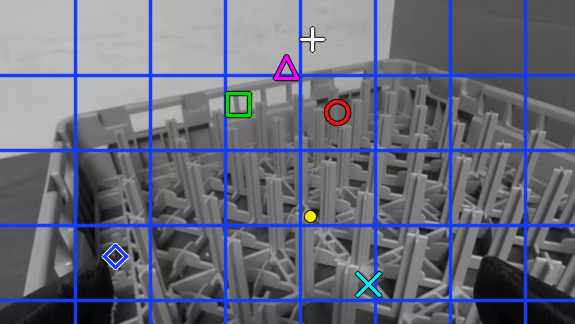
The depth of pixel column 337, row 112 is 19.6 inches.
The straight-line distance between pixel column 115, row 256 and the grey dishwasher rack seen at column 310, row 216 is 7.9 inches.
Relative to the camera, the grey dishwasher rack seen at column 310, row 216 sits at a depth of 9.6 inches.
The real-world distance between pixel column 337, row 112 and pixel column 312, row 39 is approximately 8.1 inches.
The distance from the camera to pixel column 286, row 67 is 25.1 inches.
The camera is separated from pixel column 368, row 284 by 11.0 inches.
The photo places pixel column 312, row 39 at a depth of 25.0 inches.
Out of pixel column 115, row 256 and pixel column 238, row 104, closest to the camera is pixel column 115, row 256.
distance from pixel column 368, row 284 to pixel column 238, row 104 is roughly 11.0 inches
